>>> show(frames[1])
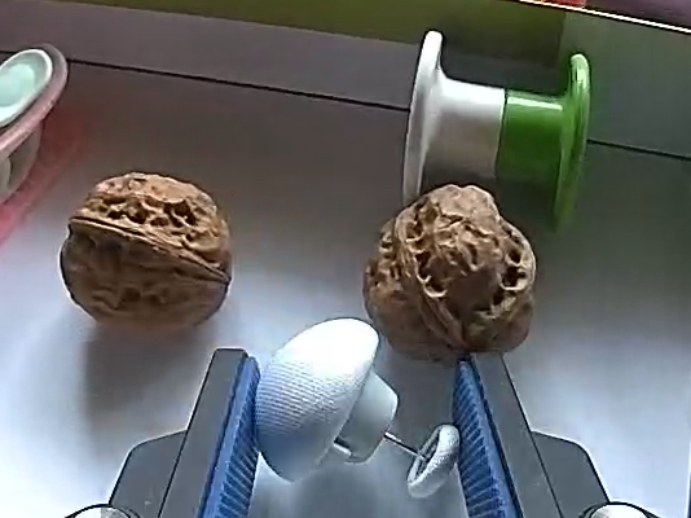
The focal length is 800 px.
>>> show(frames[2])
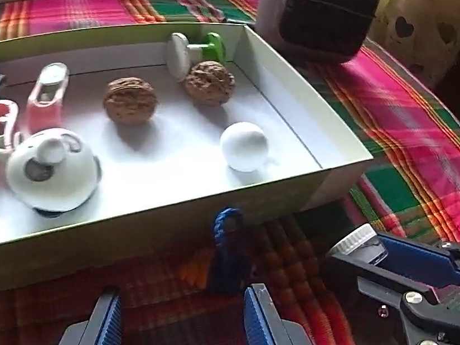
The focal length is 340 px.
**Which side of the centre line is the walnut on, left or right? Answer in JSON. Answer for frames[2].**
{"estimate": "left"}

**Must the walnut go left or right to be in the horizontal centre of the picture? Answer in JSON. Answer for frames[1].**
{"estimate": "left"}

